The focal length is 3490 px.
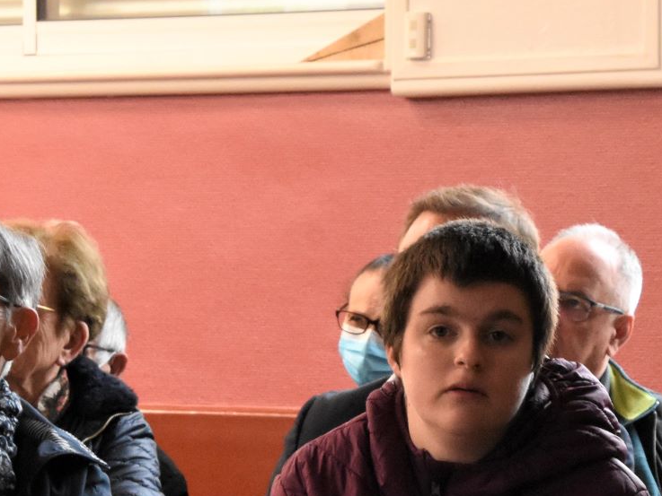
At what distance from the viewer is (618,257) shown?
6704mm

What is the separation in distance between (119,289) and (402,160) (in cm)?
94

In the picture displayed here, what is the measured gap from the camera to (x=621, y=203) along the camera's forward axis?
7.45 meters

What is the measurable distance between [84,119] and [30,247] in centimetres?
271

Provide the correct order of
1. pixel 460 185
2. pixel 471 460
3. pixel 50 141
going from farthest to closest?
pixel 50 141
pixel 460 185
pixel 471 460

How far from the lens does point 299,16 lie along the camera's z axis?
27.5 feet

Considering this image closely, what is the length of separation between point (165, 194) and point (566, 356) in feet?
7.41

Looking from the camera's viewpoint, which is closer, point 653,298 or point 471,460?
point 471,460

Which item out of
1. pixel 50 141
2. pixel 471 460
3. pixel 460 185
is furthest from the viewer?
pixel 50 141

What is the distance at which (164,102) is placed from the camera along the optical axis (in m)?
8.43

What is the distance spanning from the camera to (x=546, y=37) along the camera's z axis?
751 centimetres

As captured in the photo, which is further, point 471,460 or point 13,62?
point 13,62

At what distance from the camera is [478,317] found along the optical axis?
4.64 metres

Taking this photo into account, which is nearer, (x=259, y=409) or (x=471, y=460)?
(x=471, y=460)

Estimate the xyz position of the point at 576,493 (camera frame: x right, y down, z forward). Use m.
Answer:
(0.32, 0.32, 4.57)

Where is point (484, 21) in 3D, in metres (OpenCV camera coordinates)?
(0.33, -0.50, 7.62)

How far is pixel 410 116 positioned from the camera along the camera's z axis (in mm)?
7887

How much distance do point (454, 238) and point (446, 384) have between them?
0.24 m

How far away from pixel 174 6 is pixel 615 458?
421 centimetres

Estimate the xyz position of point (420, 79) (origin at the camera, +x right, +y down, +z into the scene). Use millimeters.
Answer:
(199, -374, 7750)

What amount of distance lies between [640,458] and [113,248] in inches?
106

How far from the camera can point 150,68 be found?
8.40m

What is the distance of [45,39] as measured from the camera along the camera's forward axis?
8.90 meters
